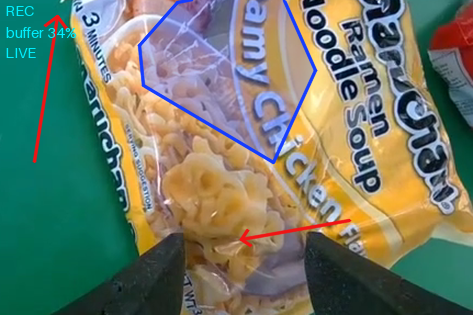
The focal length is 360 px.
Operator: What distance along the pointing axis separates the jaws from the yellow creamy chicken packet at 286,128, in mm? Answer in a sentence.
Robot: The forward offset of the yellow creamy chicken packet at 286,128 from the gripper's fingertips along the gripper's axis is 20 mm.
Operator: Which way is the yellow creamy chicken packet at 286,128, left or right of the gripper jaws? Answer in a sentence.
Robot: With respect to the fingers, the yellow creamy chicken packet at 286,128 is located on the right.
